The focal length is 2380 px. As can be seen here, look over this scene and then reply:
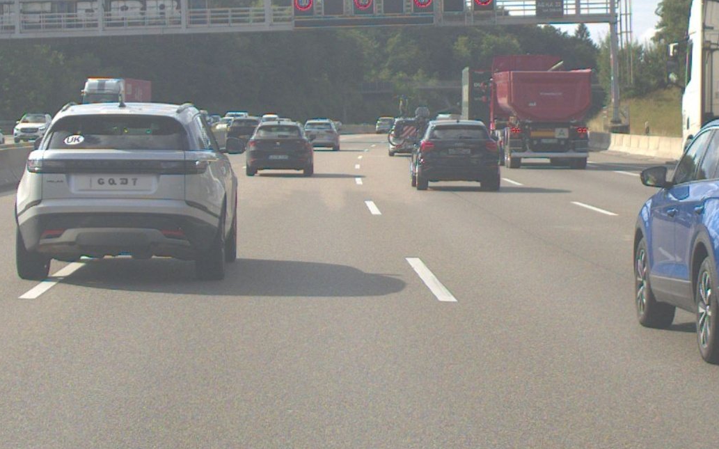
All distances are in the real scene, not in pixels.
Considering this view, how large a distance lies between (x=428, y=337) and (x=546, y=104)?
182 ft

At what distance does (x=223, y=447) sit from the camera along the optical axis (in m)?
11.1

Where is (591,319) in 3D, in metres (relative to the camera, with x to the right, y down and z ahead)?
(1.75, 0.71, 18.06)

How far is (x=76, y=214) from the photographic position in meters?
19.8

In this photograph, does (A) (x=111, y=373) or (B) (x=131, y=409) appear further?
(A) (x=111, y=373)

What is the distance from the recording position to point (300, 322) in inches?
691

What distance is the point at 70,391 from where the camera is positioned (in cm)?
1314

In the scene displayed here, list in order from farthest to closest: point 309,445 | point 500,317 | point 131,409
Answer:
point 500,317 > point 131,409 > point 309,445

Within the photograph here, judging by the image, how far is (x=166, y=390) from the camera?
43.5 feet

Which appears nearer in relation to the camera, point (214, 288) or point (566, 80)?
point (214, 288)

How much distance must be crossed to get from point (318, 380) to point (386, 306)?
207 inches

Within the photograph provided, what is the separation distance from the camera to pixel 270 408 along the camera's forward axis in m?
12.5

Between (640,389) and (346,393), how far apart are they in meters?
1.65

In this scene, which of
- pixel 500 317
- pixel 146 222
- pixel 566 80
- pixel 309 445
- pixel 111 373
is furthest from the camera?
pixel 566 80

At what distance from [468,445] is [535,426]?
2.33 feet

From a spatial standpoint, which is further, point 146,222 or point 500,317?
point 146,222

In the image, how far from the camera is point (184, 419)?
12.0 meters

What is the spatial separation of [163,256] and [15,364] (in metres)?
5.69

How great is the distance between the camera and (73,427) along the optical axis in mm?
11709

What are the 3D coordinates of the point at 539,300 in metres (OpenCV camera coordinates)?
(1.50, 0.62, 19.91)

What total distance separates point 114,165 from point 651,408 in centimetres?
822

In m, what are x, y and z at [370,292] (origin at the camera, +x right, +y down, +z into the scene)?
(0.10, 0.58, 20.39)

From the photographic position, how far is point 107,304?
1915 centimetres
